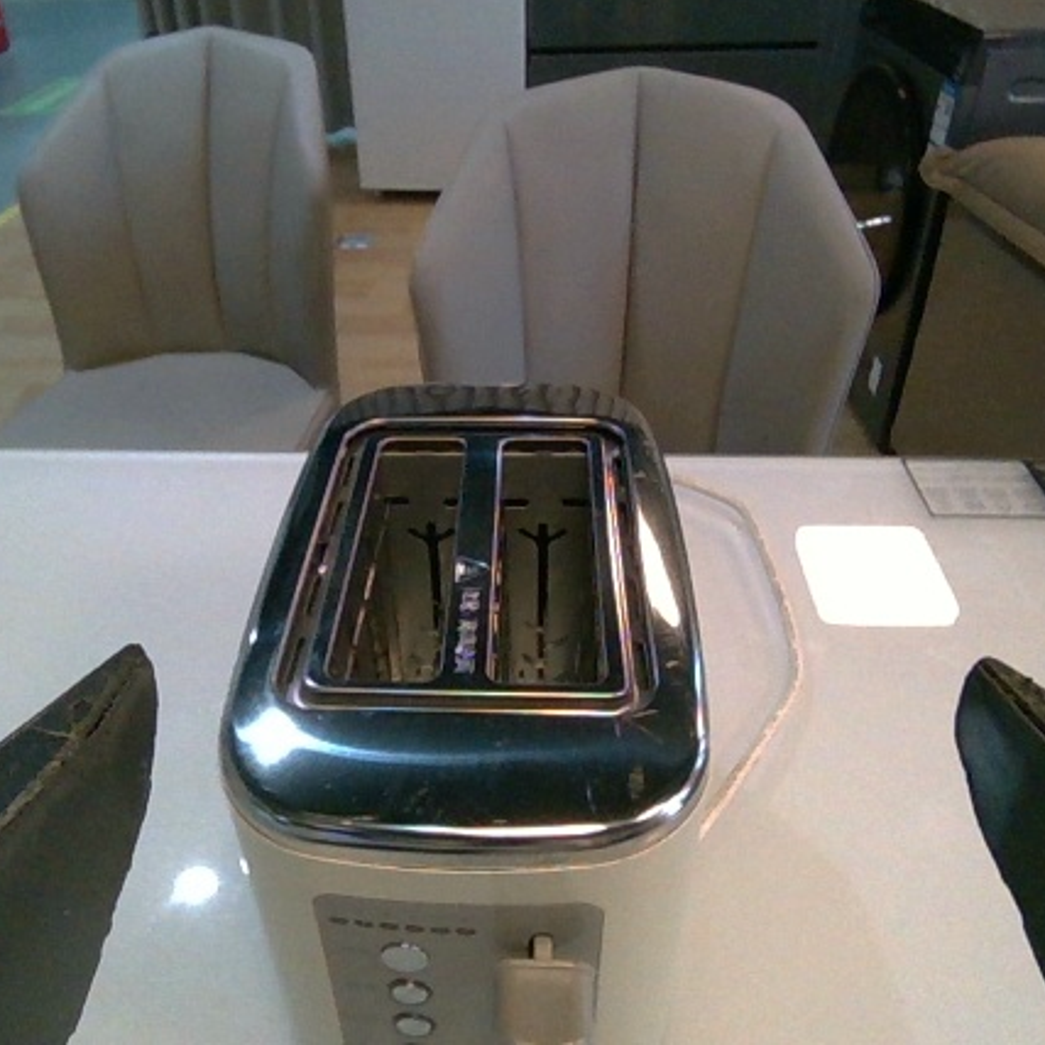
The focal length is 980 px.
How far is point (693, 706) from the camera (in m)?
0.295
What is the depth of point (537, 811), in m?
0.272
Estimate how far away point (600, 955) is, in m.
0.302
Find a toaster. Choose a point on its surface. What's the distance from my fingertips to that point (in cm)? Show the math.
Where the fingertips would meet: pixel (552, 688), depth ~ 10.0 cm
Toaster: pixel (466, 725), depth ~ 29.0 cm
Ahead = object depth - fingertip depth = 29.0 - 10.0 = 19.0 cm
Right of the fingertips ~ -1.1 cm
Down from the fingertips ~ 5.4 cm
Distance = sqrt(ahead**2 + right**2 + down**2) = sqrt(19.0**2 + (-1.1)**2 + 5.4**2) = 19.8 cm
